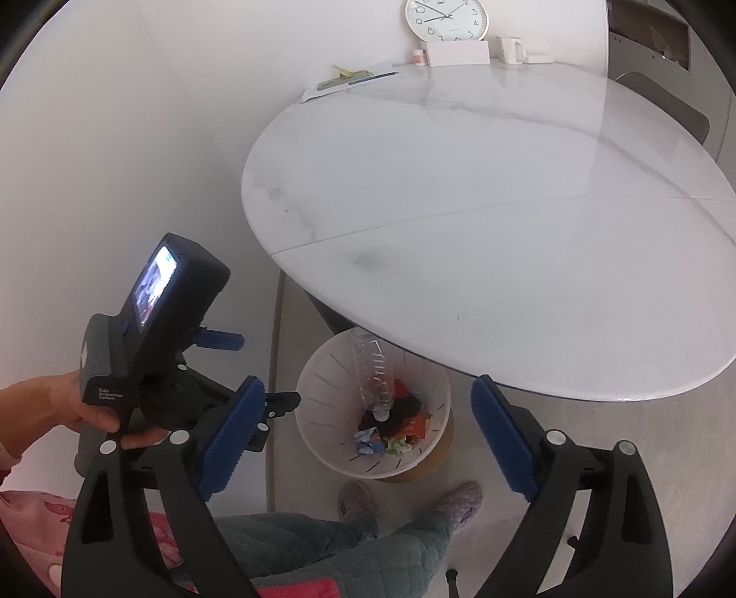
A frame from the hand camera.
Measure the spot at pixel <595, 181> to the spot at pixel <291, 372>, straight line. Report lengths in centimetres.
110.9 centimetres
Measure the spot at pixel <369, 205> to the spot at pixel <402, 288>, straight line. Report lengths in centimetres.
12.9 centimetres
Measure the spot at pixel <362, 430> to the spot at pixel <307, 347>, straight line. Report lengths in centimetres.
62.3 centimetres
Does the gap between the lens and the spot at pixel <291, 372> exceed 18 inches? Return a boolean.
True
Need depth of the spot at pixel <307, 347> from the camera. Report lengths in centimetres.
112.0 centimetres
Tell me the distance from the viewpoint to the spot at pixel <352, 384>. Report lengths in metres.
0.585 metres
